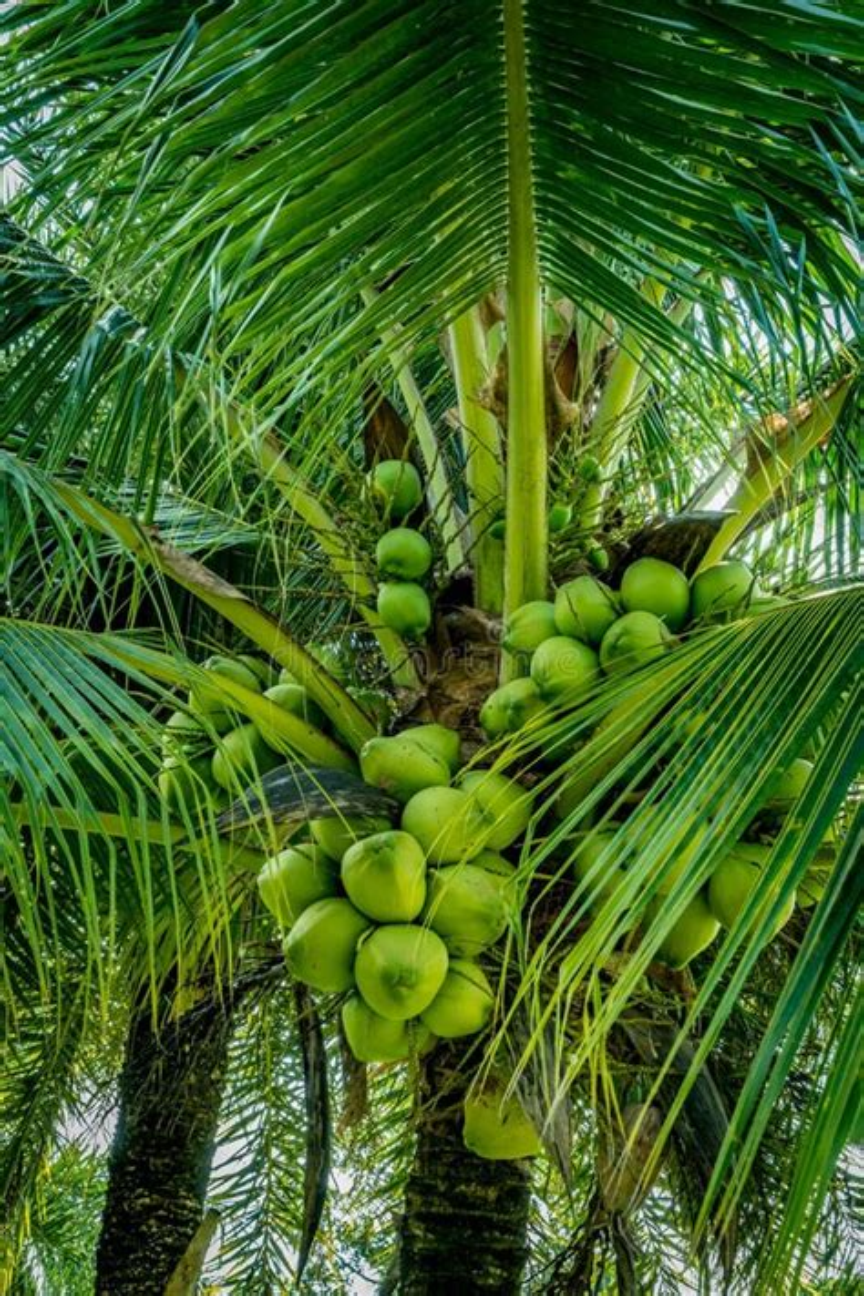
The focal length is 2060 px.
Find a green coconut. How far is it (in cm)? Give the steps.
Pixel: (400, 970)
Opposite edges: (378, 1012), (421, 928)
Apparent span = sqrt((421 - 378)^2 + (1012 - 928)^2) = 94 px
Physical span ≈ 19.0 cm
Distance = focal length * physical span / apparent span = 2060 * 19.0 / 94 = 416.4 cm
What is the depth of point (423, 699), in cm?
501.5
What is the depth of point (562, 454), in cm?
499.1
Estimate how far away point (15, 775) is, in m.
4.01
